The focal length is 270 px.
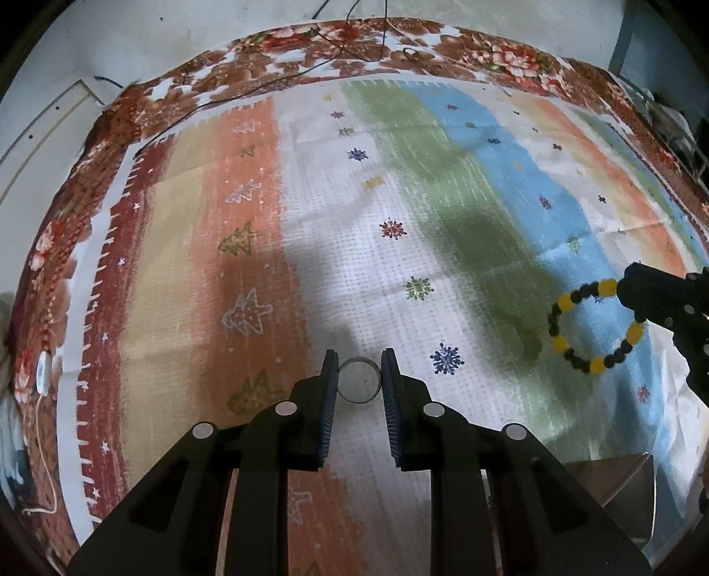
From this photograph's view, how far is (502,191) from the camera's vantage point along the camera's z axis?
25.5 centimetres

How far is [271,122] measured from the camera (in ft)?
1.05

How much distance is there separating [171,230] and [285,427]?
0.27 m

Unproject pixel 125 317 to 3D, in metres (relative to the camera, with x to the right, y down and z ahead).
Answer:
(-0.226, 0.024, 0.191)

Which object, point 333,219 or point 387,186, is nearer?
point 333,219

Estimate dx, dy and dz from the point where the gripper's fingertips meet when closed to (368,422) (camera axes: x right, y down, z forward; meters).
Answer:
(0.007, 0.047, 0.027)

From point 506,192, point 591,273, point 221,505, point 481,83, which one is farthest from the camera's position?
point 481,83

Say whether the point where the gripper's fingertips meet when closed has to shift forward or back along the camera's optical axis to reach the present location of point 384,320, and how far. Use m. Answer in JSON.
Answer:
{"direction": "forward", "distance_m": 0.061}

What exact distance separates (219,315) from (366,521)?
0.18 m

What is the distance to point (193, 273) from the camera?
0.21 m

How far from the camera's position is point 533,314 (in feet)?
0.63

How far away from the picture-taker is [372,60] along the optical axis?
1.486 ft

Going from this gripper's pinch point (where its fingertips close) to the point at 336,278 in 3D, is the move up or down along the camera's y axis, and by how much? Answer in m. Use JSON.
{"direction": "up", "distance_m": 0.045}

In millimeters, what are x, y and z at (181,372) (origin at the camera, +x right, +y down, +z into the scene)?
(-136, 61, 170)

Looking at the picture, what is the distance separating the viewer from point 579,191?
0.26m

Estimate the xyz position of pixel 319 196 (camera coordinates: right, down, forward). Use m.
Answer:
(-0.037, -0.090, 0.245)

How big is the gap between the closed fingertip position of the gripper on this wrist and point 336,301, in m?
0.07

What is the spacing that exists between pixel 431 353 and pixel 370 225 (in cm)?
11.9

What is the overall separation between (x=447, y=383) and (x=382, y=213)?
153 mm

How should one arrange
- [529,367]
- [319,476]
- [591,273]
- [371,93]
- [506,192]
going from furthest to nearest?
[371,93] > [506,192] > [591,273] > [529,367] > [319,476]

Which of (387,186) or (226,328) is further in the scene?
(387,186)

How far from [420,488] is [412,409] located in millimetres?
102

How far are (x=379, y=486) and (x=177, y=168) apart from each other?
1.382ft

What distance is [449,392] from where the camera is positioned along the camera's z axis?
166 mm

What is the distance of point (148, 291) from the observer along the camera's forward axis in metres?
0.20

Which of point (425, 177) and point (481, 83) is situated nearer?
point (425, 177)

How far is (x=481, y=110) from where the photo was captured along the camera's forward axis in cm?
35.0
